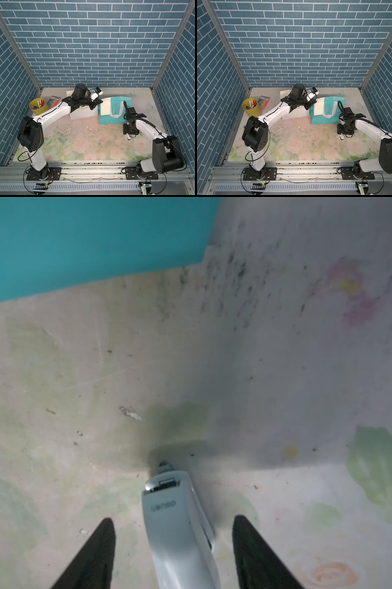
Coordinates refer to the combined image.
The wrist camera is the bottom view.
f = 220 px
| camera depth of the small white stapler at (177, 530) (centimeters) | 9 |
